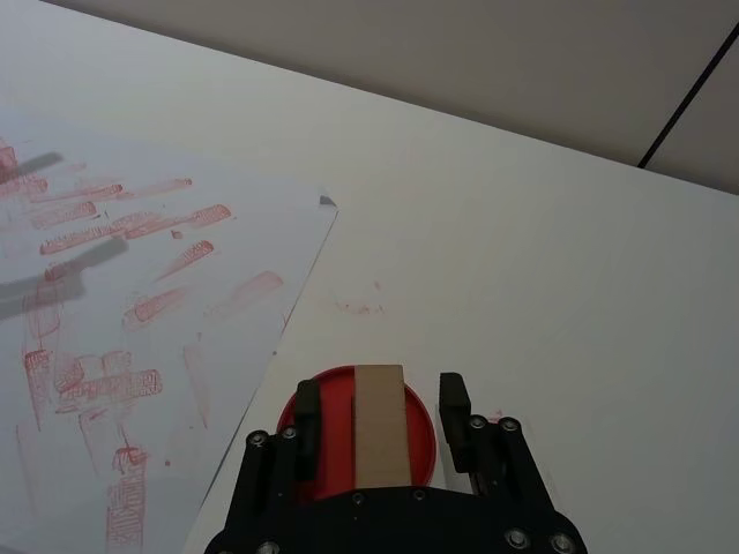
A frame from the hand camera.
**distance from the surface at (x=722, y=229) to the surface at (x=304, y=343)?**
0.277 meters.

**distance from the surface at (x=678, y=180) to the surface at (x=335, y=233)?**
0.245 meters.

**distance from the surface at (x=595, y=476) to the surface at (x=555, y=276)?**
0.112 meters.

